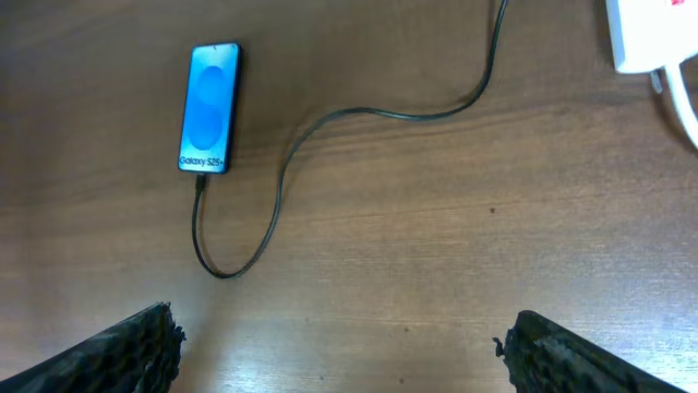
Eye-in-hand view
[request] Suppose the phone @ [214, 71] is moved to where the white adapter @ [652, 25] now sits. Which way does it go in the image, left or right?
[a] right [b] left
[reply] [a]
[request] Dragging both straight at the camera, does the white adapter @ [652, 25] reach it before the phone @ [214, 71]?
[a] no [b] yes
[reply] [b]
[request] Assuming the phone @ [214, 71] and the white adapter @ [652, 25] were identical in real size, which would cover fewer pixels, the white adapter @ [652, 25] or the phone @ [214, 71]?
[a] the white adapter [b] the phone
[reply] [b]
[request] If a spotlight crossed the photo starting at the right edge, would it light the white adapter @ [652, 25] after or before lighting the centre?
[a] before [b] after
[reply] [a]
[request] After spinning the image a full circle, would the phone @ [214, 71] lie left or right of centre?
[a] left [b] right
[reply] [a]
